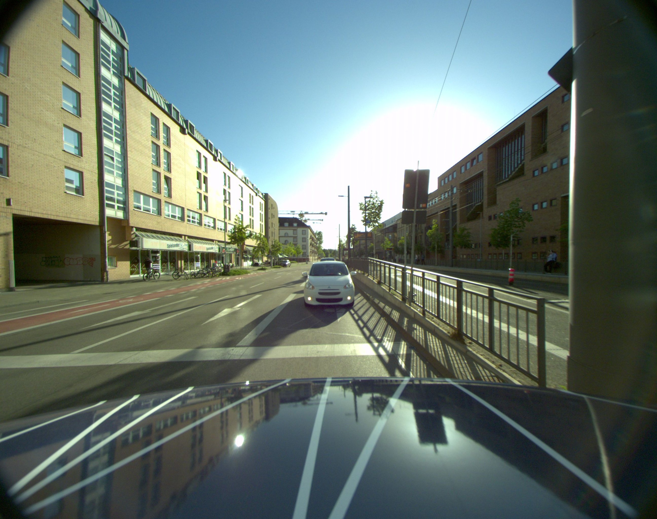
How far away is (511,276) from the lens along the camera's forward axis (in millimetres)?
10878

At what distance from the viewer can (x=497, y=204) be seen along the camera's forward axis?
3908 centimetres

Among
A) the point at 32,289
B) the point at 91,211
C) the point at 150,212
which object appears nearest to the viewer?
the point at 32,289

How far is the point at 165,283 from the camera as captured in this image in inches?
736

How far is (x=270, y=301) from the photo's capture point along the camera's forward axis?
9.48 m

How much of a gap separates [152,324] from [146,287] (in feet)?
41.7

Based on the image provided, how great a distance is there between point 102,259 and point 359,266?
64.6 ft

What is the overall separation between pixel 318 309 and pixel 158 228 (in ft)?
79.4

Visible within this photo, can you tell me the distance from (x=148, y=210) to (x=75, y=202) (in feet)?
26.2

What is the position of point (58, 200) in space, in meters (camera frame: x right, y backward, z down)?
(-17.45, -14.84, -3.94)

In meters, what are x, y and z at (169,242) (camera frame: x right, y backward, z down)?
(-16.93, -24.38, -2.03)

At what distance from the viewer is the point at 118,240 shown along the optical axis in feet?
65.0

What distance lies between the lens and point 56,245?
17.7m

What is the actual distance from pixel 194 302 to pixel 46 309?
5.53 metres

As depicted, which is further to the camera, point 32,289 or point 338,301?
point 32,289

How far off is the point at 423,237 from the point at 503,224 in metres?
50.5

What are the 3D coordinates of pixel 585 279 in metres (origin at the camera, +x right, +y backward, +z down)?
(1.86, -1.68, 0.13)

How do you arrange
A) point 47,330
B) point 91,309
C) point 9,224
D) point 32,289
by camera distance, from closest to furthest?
point 47,330
point 91,309
point 9,224
point 32,289

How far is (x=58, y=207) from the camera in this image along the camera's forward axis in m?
14.8

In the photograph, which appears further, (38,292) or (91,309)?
(38,292)

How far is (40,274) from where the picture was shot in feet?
58.4

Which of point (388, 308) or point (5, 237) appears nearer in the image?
point (388, 308)

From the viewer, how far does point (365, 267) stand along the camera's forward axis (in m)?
13.1
